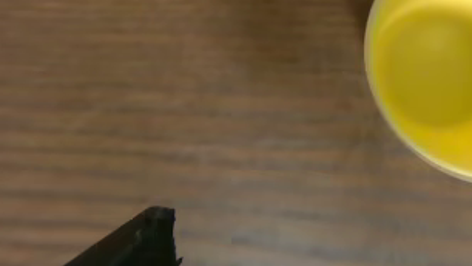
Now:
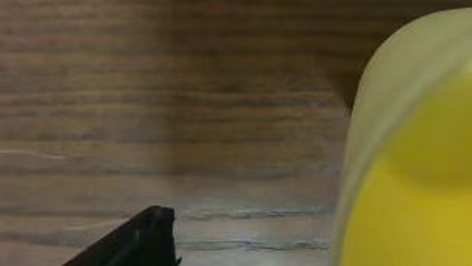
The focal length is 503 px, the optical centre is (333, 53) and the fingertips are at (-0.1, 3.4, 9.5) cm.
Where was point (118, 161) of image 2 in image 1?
[216, 106]
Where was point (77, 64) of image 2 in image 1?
[190, 41]
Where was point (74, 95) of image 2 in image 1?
[187, 62]
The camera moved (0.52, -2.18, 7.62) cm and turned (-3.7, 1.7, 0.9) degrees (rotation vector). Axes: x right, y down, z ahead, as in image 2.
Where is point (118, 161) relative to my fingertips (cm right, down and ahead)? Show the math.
Same point in image 1: (216, 106)
Lens distortion: small
With the camera's turn undone = (216, 106) rotated by (3.7, -1.7, -0.9) degrees = (201, 76)
Shift in y = 76 - 161 = -85 px
Pixels from centre = 76 - 53 = 23 px
Depth = (focal length * move down - pixels from centre * move ahead) / shift = (503 * (-2.18) - 23 * 7.62) / (-85) = (-1096.54 - 175.26) / (-85) = -1271.8 / (-85) = 15.0 cm
Right of the camera = (x - centre x) * depth / focal length = (118 - 333) * 15.0 / 503 = -6.4 cm
Down from the camera = (y - centre y) * depth / focal length = (161 - 53) * 15.0 / 503 = 3.2 cm
Offset = (right, down, depth) - fingertips = (-6.4, 3.2, 15.0) - (-0.1, 3.4, 9.5) = (-6.3, -0.2, 5.5) cm
Between the fingers? no
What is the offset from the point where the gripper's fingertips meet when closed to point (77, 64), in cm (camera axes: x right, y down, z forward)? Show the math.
Same point in image 1: (190, 41)
Lens distortion: small
With the camera's turn undone = (190, 41) rotated by (3.7, -1.7, -0.9) degrees = (173, 11)
Shift in x = 173 - 77 = 96 px
Pixels from centre = 173 - 333 = -160 px
Depth = (focal length * move right - pixels from centre * move ahead) / shift = (503 * 0.52 - (-160) * 7.62) / 96 = (261.56 - (-1219.2)) / 96 = 1480.76 / 96 = 15.4 cm
Right of the camera = (x - centre x) * depth / focal length = (77 - 333) * 15.4 / 503 = -7.8 cm
Down from the camera = (y - centre y) * depth / focal length = (64 - 53) * 15.4 / 503 = 0.3 cm
Offset = (right, down, depth) - fingertips = (-7.8, 0.3, 15.4) - (-0.1, 3.4, 9.5) = (-7.7, -3.1, 5.9) cm
Between the fingers? no
